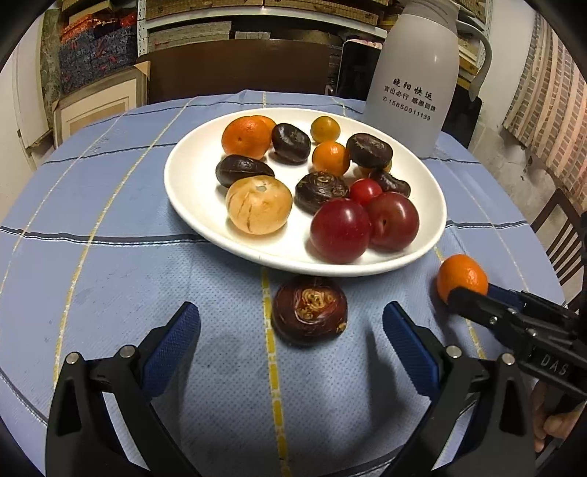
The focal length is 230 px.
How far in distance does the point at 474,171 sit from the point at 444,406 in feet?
1.48

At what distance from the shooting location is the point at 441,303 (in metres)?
0.14

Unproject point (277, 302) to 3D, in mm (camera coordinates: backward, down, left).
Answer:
(-114, 31, 6)

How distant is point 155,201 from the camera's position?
0.18 meters

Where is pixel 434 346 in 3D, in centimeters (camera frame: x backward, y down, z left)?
(-6.8, 4.1, -5.6)

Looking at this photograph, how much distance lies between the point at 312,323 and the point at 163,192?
177mm

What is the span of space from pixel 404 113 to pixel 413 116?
0.59 inches

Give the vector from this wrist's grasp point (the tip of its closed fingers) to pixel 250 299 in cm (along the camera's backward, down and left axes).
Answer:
(-0.1, 0.0, 2.4)

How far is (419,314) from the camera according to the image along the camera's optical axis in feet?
0.44

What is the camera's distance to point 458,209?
0.23 metres

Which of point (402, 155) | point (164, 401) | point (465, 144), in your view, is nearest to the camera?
point (164, 401)

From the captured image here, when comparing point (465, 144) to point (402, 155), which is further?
point (465, 144)

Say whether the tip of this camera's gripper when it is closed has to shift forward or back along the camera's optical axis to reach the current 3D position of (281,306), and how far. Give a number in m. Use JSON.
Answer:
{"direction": "back", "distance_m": 0.019}

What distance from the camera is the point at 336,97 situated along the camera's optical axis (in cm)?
44.9

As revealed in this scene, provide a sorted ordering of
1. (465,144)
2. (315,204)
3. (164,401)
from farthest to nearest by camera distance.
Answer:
(465,144), (315,204), (164,401)

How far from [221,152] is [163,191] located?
0.242ft

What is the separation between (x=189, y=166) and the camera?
0.590ft

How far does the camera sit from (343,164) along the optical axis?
0.627ft

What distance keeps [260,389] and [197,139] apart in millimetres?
222

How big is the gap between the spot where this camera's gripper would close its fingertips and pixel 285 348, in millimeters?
29

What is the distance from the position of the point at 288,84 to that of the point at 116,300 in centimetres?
106.4

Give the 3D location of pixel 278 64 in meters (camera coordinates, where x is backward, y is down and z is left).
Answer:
(-0.777, -0.787, 0.051)

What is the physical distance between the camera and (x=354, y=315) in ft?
0.43

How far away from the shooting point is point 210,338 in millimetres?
113

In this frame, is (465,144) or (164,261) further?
(465,144)

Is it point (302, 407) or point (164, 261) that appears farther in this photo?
point (164, 261)

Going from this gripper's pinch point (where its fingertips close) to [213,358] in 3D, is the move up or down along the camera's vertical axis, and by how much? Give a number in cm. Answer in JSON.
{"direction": "down", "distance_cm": 2.9}
